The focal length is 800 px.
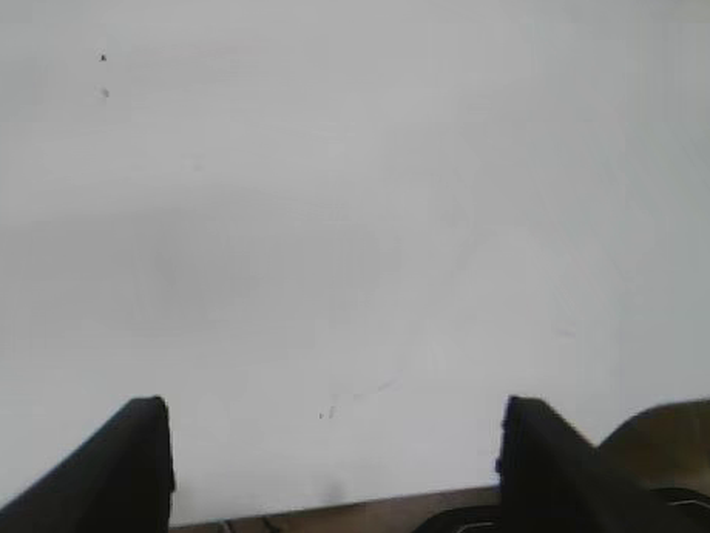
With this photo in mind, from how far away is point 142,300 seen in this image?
0.334 metres

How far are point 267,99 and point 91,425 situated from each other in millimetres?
162

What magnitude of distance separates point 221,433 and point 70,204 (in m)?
0.121

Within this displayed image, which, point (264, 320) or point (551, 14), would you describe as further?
point (551, 14)

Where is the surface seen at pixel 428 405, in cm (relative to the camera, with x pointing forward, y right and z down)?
(32.3, 3.0, 5.6)

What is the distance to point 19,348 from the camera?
32.5 cm

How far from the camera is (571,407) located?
325mm

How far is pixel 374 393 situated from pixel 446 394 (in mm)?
30

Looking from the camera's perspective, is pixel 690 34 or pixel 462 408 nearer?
pixel 462 408

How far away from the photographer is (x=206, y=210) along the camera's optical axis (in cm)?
34.7

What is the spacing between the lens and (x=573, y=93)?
14.61 inches

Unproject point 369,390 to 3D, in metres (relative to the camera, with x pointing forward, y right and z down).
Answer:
(0.324, 0.006, 0.050)

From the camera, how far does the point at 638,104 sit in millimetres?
370

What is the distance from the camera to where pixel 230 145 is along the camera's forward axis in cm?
35.8

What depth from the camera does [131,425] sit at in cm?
10.7

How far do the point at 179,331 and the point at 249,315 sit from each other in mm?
29

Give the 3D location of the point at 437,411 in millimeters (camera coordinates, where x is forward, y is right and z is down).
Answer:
(323, 33, 59)

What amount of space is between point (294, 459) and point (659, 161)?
20.7 cm

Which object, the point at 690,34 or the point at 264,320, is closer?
the point at 264,320

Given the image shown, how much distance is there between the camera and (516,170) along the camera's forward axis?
0.357 meters

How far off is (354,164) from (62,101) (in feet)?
0.445
